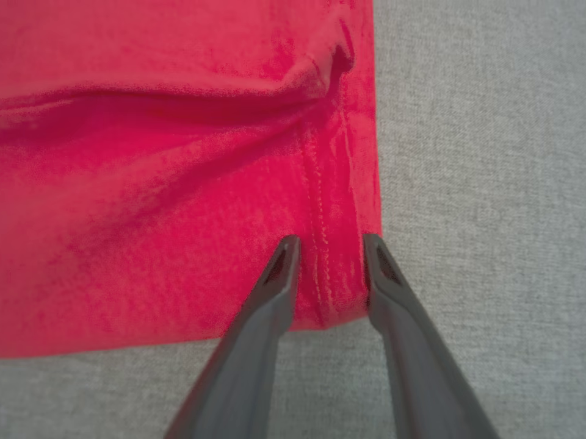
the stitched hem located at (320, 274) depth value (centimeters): 9.9
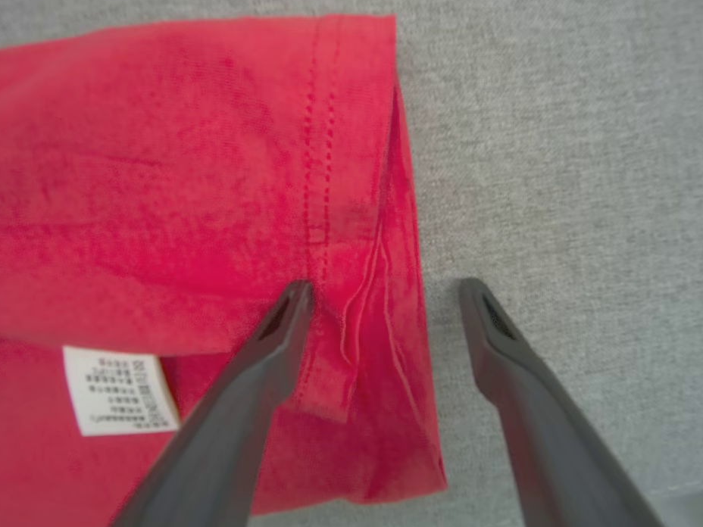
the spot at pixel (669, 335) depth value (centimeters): 10.0
